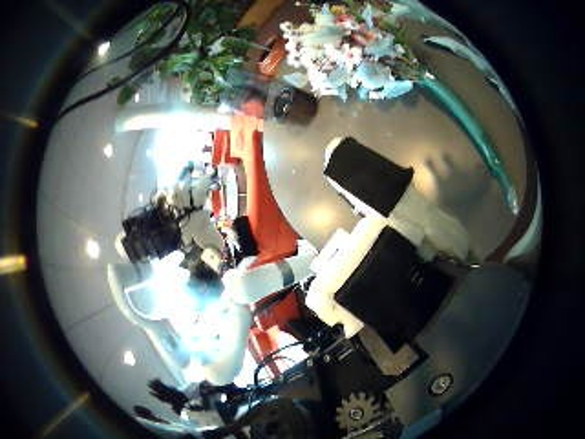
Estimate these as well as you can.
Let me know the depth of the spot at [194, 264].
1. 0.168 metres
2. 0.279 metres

1

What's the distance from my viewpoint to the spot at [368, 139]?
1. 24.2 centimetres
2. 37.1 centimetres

1

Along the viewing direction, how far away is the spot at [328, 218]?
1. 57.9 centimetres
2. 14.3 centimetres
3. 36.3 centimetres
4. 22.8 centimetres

3

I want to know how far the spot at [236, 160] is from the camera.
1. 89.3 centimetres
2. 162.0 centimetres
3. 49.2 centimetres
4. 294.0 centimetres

4

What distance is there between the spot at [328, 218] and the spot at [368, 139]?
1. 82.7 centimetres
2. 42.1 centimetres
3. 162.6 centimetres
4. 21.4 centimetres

4

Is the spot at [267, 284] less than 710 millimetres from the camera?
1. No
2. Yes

2

